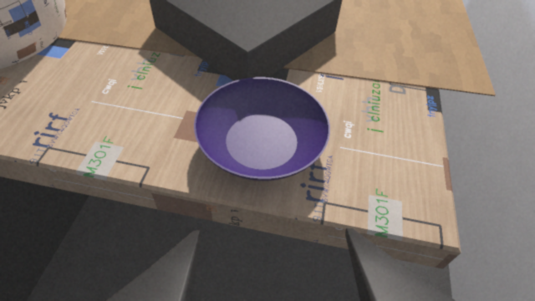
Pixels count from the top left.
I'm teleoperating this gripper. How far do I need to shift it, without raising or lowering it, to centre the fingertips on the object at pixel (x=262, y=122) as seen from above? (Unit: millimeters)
87
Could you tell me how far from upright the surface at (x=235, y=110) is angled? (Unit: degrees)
57
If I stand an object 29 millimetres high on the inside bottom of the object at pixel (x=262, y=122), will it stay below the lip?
no
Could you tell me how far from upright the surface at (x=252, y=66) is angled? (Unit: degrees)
0
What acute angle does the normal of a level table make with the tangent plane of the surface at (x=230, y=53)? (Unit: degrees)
0
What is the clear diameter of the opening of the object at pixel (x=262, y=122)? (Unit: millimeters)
83
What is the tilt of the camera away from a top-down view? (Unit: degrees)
38
